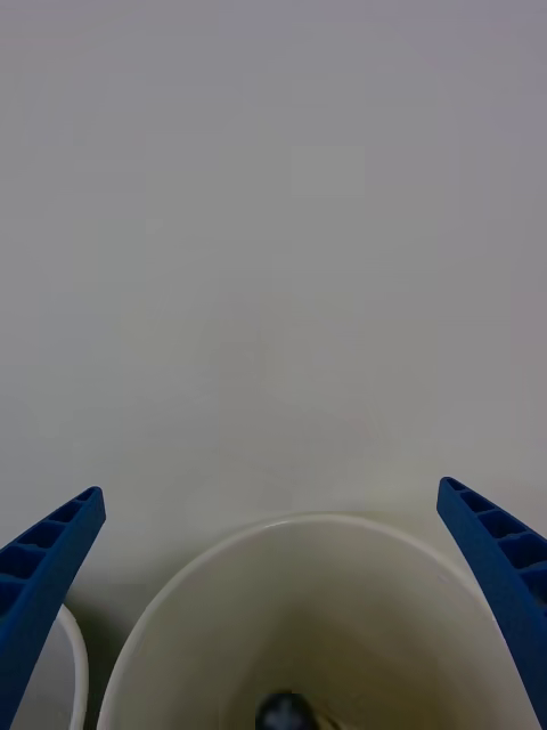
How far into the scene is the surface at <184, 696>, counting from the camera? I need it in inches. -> Approx. 10.6 in
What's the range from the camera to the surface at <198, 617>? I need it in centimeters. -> Approx. 28.0 cm
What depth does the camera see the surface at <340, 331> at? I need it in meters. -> Approx. 0.296 m
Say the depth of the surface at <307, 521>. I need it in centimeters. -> Approx. 29.3 cm
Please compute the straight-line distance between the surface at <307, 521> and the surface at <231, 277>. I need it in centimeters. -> Approx. 16.7 cm
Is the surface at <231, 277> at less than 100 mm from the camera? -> No
